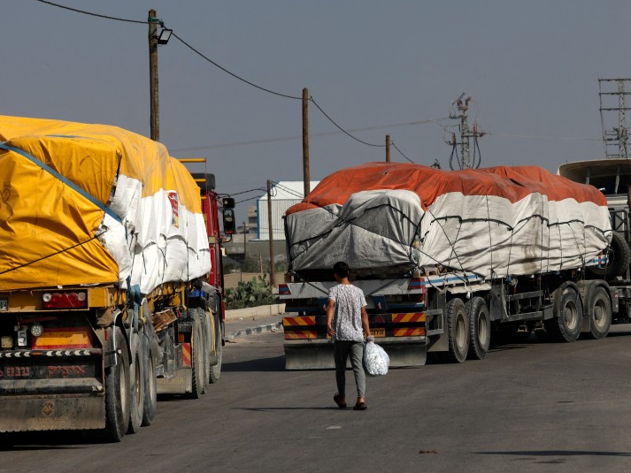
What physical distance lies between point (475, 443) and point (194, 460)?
8.13ft

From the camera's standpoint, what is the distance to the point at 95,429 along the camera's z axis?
12.3 metres

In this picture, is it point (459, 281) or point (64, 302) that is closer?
point (64, 302)

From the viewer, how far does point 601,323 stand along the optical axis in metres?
27.8

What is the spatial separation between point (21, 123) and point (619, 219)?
18.8m

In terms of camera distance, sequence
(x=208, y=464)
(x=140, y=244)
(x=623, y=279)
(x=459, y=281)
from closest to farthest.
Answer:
(x=208, y=464) → (x=140, y=244) → (x=459, y=281) → (x=623, y=279)

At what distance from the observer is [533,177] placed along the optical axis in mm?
25208

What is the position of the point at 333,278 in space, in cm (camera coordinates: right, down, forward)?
(29, 68, 2079)

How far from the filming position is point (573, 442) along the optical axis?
11.0m

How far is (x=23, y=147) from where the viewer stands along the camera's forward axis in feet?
39.3

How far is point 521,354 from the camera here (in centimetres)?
2335

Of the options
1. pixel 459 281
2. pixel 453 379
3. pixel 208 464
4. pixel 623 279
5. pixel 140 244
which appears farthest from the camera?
pixel 623 279

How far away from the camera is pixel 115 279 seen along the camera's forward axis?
11896mm

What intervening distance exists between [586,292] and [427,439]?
638 inches

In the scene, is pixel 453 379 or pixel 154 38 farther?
pixel 154 38

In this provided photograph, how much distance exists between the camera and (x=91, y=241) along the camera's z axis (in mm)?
11849

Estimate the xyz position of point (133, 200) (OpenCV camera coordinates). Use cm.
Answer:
(-182, -36, 1280)

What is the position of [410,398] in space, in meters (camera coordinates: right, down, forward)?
(1.16, 1.99, 15.64)

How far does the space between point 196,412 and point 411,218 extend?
6149 mm

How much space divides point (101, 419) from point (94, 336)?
80 cm

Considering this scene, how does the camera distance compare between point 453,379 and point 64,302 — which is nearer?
point 64,302

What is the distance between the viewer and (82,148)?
12.1 meters

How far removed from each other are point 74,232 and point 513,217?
12836mm
